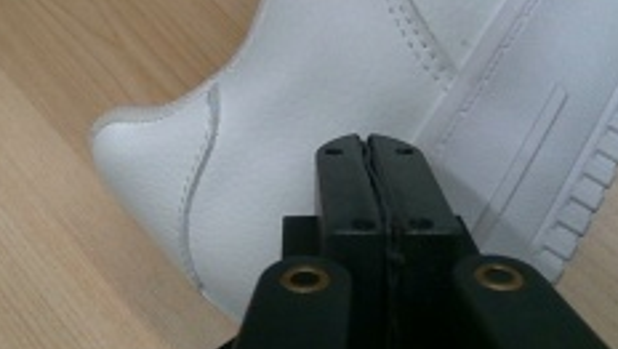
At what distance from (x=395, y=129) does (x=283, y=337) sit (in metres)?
0.068

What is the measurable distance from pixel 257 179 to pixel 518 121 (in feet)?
0.186

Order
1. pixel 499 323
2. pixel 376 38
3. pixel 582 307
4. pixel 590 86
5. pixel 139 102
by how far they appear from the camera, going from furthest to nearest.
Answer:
pixel 139 102, pixel 582 307, pixel 376 38, pixel 590 86, pixel 499 323

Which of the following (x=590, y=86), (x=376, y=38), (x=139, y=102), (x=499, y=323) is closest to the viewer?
(x=499, y=323)

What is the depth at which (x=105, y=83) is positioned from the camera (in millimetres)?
215

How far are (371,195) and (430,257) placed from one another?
15 millimetres

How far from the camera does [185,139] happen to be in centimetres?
13.4

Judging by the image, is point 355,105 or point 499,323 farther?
point 355,105

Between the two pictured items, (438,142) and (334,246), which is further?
(438,142)

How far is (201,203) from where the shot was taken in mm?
133

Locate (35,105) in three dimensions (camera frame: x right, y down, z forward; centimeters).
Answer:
(-10.2, -2.6, 21.6)

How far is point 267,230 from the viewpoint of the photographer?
0.418ft

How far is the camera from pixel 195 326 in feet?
0.626

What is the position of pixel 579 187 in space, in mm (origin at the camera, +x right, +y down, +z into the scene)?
(47, 2, 100)

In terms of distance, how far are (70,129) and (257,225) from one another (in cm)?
11.6

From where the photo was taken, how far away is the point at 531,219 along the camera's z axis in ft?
0.330

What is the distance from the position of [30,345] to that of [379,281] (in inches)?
6.28

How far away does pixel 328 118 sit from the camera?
0.419 ft

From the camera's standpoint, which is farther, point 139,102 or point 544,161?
point 139,102

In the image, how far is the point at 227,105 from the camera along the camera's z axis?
5.28 inches

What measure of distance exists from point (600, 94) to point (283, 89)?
66 millimetres

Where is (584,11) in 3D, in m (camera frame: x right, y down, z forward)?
(0.050, -0.030, 0.103)

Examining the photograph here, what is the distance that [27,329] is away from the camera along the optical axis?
196 millimetres
